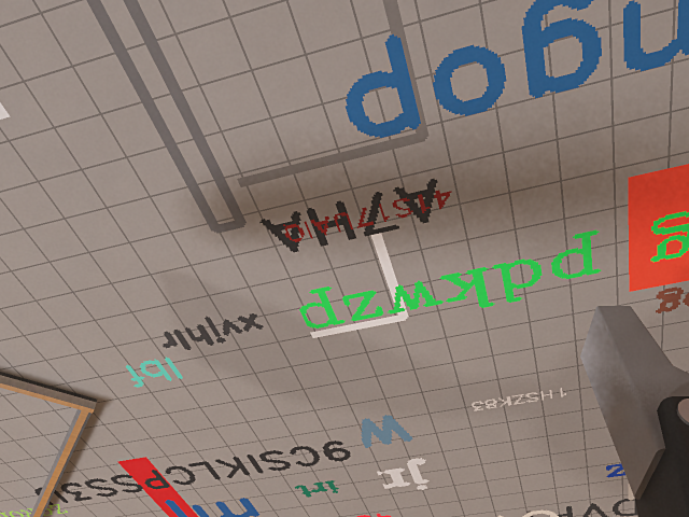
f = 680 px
Operator: Can you tell how far the spot at x=247, y=100 is from the camera?
Robot: 117 mm.
Operator: Out of the spot at x=397, y=253 and the hex key at pixel x=71, y=435, which is closer in?
Robot: The spot at x=397, y=253.
Operator: Would you say the spot at x=468, y=93 is behind the spot at x=115, y=409, depth-wise, from the camera's view?
Robot: No.
Operator: So how far away from us is the spot at x=517, y=490 in this picture?
Robot: 206 mm.
Operator: What is the true 3D distance from the hex key at pixel x=71, y=435 to the spot at x=268, y=385?
Robot: 57 mm.
Operator: Tell me whether the spot at x=682, y=70 is closer to the camera than the spot at x=268, y=385.
Robot: Yes.
Operator: Tell me the distance between the spot at x=115, y=409 and the spot at x=247, y=100.
Robot: 100 mm.
